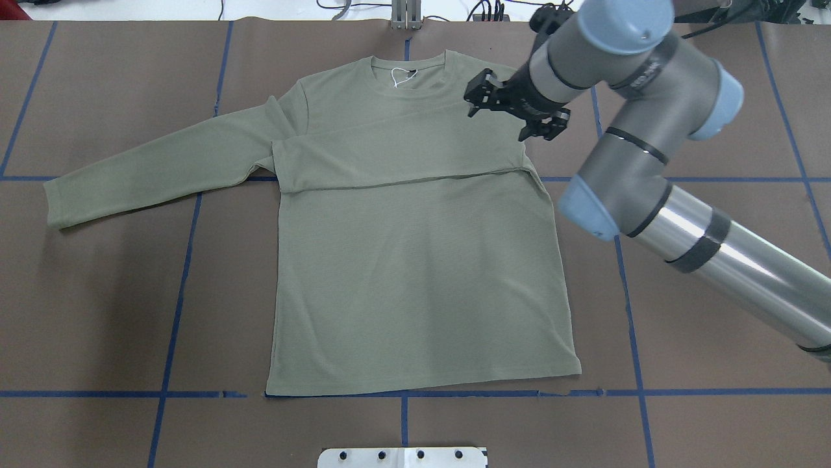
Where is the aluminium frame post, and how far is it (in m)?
(406, 14), 0.992 m
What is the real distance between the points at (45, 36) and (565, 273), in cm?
123.6
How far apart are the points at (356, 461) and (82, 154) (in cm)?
79.7
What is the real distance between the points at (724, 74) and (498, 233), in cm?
45.4
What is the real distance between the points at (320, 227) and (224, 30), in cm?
54.0
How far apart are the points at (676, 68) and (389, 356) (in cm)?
58.1
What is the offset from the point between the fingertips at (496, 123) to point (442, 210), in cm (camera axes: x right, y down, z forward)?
-8.0, 13.4, 14.0
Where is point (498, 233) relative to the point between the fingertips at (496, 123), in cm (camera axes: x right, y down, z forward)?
2.5, 17.8, 12.4
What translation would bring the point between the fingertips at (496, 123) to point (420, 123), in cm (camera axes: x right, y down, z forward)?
-12.2, -5.1, 20.8
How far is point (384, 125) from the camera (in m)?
0.935
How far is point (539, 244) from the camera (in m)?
0.851
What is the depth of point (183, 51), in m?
1.006
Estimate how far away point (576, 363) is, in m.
0.770
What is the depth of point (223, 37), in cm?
102.1
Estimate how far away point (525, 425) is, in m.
0.741
